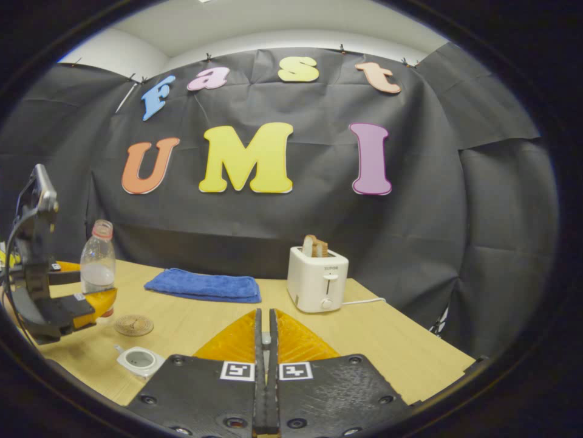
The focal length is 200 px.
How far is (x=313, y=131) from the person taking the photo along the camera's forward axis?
64.1 centimetres

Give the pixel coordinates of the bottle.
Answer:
(98, 261)

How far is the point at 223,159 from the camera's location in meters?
0.651

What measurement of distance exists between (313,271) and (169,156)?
740mm

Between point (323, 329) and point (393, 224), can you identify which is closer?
point (323, 329)

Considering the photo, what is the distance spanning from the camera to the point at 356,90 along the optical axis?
2.074ft

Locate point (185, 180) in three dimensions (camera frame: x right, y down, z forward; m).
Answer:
(-0.397, -0.168, 0.644)

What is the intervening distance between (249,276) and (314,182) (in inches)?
16.93

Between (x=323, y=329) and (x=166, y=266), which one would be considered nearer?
(x=323, y=329)

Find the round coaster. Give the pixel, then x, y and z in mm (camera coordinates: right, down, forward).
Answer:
(133,325), at (-319, 252, 241)

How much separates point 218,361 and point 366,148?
700 mm

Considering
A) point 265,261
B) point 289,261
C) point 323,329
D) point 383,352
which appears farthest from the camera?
point 265,261

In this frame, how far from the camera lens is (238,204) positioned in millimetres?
640

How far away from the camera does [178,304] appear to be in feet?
1.297

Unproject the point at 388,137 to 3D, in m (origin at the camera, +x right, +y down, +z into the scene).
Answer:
(0.364, -0.334, 0.588)

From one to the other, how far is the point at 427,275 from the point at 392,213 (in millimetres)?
310

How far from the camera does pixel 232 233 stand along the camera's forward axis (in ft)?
2.071

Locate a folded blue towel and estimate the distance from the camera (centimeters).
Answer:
(204, 285), 50.8 centimeters

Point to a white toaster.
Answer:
[317,280]

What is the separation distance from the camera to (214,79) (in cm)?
70.1

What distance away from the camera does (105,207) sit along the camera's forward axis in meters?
0.607

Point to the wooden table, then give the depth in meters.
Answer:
(375, 340), 0.287 meters

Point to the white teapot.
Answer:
(139, 360)
